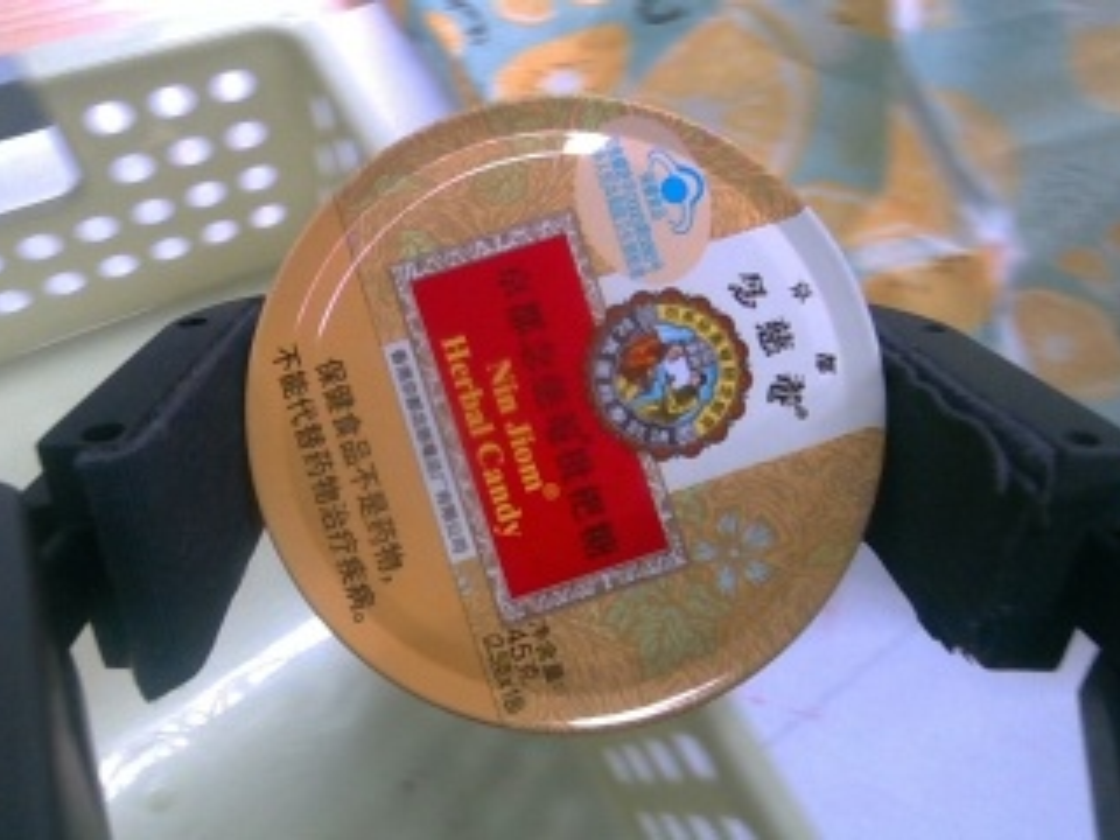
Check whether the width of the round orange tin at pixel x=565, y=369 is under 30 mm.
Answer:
No.
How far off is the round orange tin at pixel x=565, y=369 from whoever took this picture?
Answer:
Approximately 76 mm.
